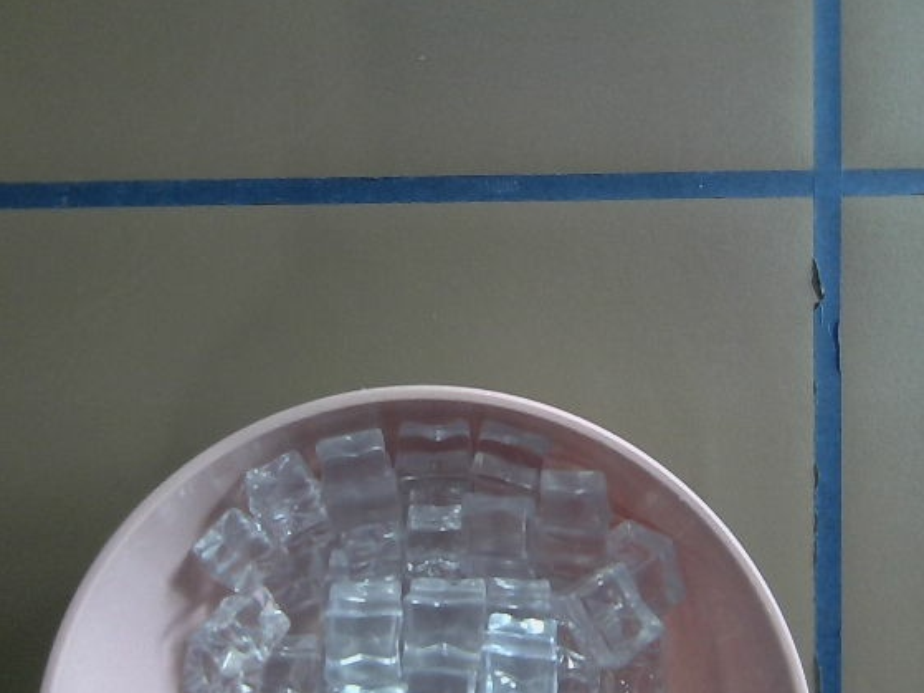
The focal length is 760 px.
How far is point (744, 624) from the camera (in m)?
0.211
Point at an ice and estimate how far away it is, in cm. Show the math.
Pixel: (230, 549)
Opposite edges: (211, 526), (260, 575)
Size in pixels = sqrt((260 - 211)^2 + (575 - 526)^2) = 69 px
Physical size ≈ 2.2 cm
Depth = focal length * physical size / size in pixels = 760 * 2.2 / 69 = 24.2 cm
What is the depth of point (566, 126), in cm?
28.9
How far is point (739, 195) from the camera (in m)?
0.289
